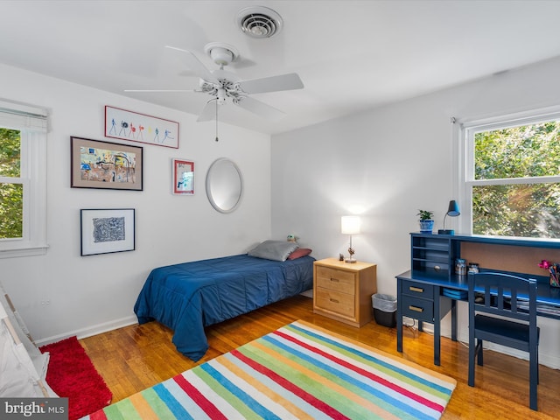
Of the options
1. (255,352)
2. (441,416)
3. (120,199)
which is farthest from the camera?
(120,199)

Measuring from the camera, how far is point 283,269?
3.46m

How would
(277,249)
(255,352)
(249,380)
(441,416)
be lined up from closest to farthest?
(441,416) → (249,380) → (255,352) → (277,249)

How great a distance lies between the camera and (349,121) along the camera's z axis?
3.60 meters

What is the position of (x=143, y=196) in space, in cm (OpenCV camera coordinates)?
(-159, -16, 320)

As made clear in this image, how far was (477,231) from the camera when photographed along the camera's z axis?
8.93 ft

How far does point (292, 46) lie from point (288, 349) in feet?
8.35

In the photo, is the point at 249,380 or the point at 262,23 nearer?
the point at 262,23

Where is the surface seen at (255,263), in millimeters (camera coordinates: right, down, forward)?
(-309, 690, 3533)

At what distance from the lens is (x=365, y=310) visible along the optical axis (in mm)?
3111

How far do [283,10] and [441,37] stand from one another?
3.78 feet

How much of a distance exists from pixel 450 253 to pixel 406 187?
33.6 inches

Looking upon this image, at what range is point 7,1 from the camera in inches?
63.6

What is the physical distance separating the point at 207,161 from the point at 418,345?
3.25m

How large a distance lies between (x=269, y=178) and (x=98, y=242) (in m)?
2.64

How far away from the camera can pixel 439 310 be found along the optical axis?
7.68 ft

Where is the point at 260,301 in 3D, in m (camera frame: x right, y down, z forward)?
(-0.22, 1.03, 3.11)

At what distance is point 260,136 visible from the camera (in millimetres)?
4496

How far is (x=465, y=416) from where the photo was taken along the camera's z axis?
1.74 meters

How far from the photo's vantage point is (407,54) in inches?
85.4

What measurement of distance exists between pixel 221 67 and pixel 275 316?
8.95 feet

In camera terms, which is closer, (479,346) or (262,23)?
(262,23)

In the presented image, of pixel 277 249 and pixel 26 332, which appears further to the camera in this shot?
pixel 277 249
